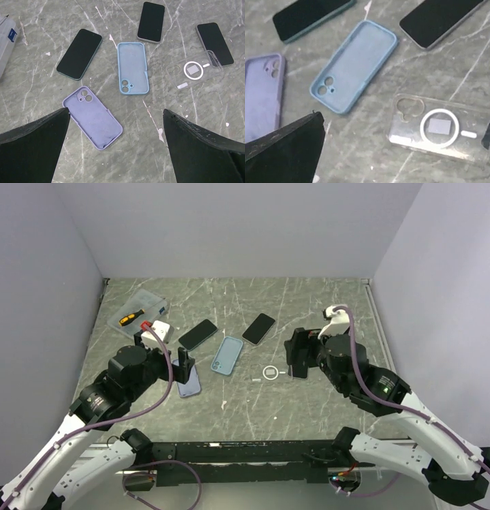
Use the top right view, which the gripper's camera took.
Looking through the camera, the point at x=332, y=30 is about 0.568 meters away.
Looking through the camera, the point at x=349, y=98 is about 0.510 meters away.
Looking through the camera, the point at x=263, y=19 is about 0.630 meters away.
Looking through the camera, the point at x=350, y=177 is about 0.471 meters away.
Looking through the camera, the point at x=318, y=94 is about 0.533 meters away.
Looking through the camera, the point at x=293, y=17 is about 0.598 meters away.
